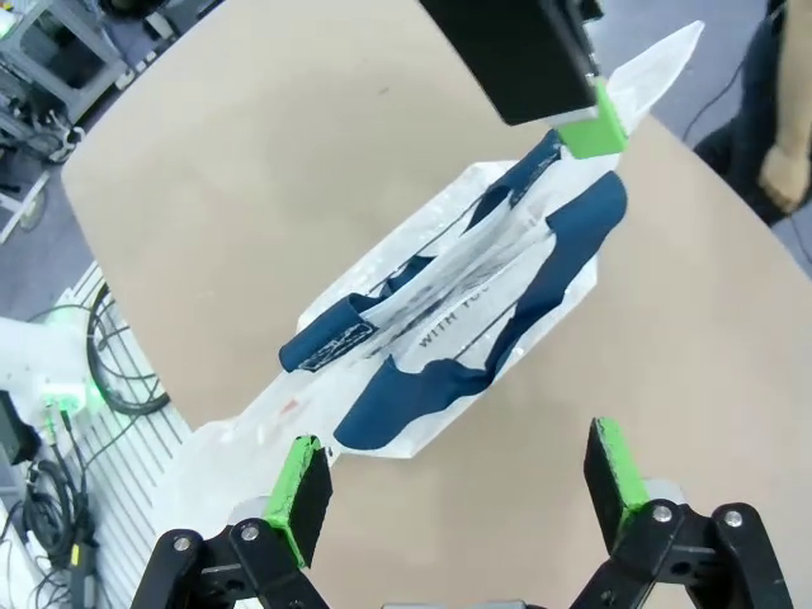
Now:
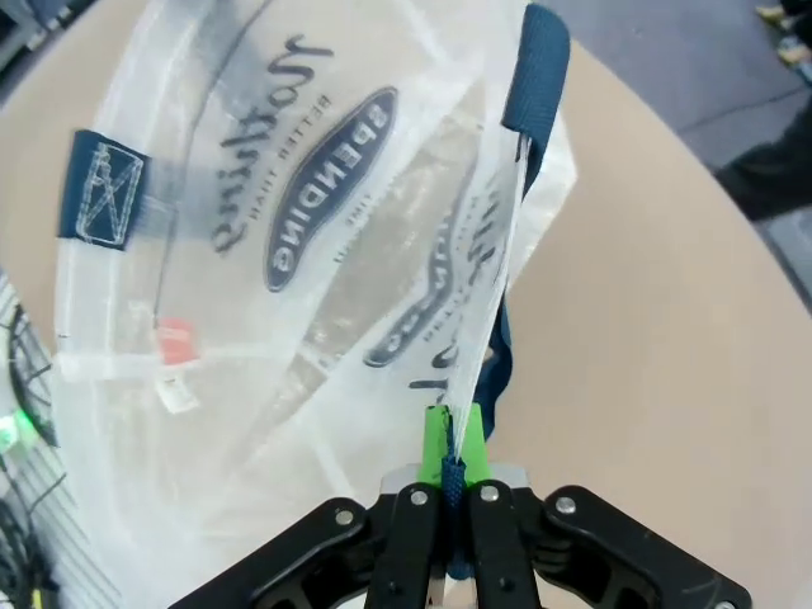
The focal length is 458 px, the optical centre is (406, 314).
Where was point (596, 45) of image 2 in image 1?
hidden
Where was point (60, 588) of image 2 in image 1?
[100, 547]
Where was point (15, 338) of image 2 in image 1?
[95, 318]
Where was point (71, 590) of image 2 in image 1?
[110, 550]
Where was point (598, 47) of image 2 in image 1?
hidden
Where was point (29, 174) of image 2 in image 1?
[120, 173]
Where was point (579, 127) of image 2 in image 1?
hidden
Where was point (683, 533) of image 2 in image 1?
hidden
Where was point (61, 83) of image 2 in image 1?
[149, 103]
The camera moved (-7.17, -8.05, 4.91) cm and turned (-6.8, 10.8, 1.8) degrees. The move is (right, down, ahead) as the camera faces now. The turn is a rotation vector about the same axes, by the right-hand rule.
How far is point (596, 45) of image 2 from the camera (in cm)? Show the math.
Match in image 1: hidden, so can't triangulate
Depth by eye ~ 131.7 cm
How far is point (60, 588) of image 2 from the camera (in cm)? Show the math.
Match in image 1: (100, 547)
Lens distortion: too large to triangulate
Depth by eye ~ 46.9 cm
